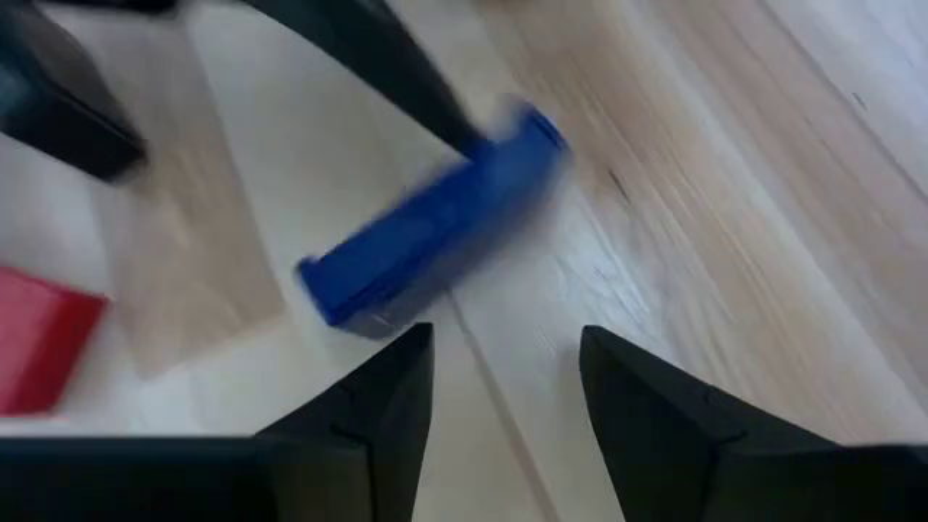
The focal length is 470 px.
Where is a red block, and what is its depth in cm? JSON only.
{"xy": [50, 313], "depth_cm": 12.1}
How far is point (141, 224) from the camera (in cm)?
14.2
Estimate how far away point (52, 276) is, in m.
0.14
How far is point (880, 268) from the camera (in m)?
0.12
